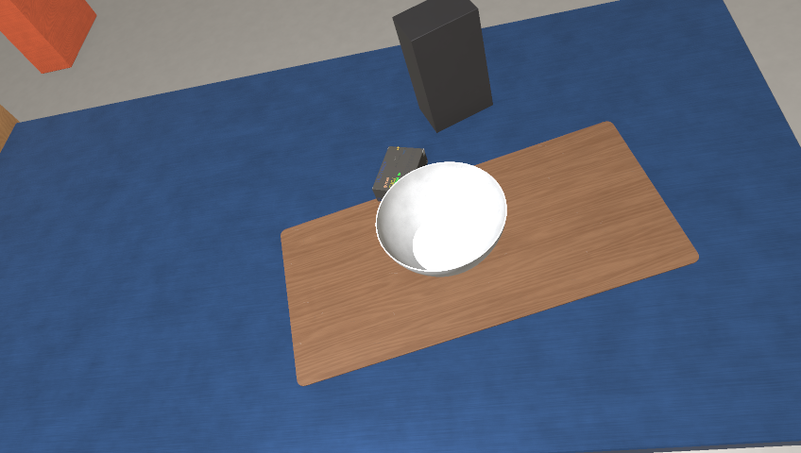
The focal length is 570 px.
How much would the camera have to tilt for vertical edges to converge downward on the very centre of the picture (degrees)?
37

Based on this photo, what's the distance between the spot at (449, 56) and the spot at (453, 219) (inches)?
11.6

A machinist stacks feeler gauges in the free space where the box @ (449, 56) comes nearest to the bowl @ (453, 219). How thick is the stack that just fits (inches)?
6.3

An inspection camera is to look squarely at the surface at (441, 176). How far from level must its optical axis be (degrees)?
21

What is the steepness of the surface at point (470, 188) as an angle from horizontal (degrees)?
63

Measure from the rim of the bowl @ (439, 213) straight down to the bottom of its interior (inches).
3.4

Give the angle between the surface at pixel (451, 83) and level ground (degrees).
90

